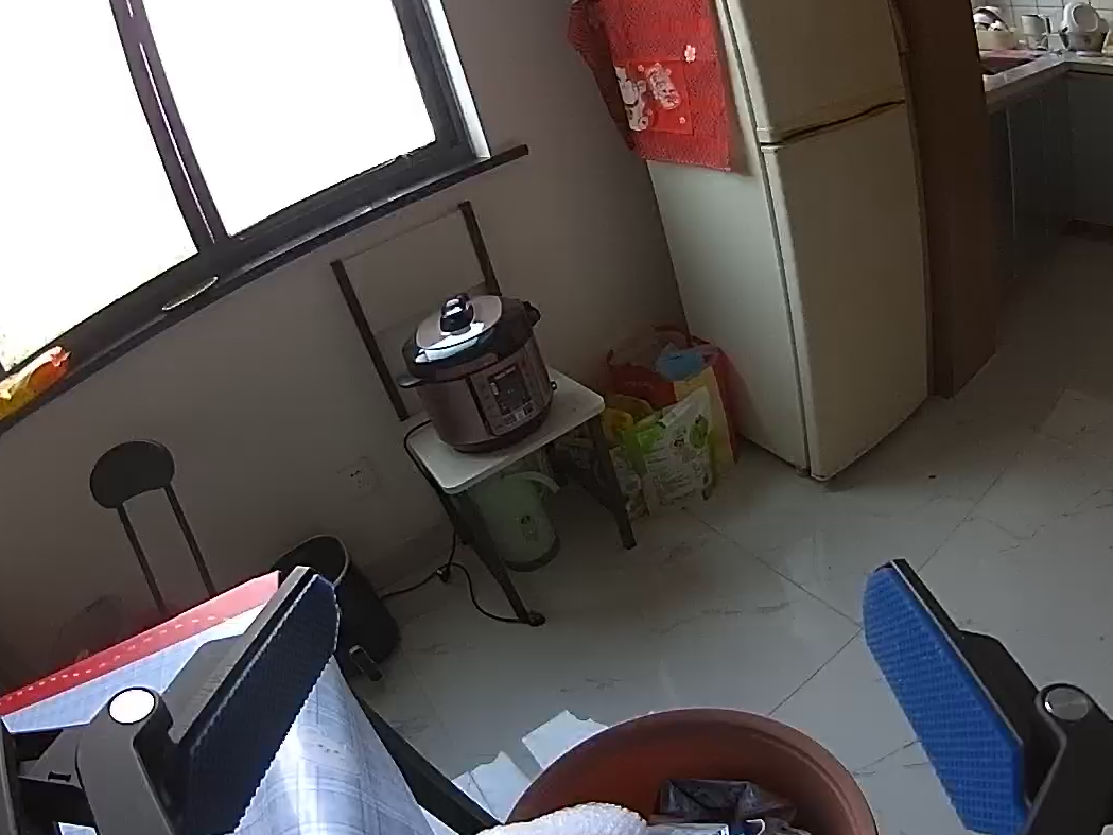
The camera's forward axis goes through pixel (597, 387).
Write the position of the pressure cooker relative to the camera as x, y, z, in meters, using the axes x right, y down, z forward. [-0.212, -0.009, 1.233]
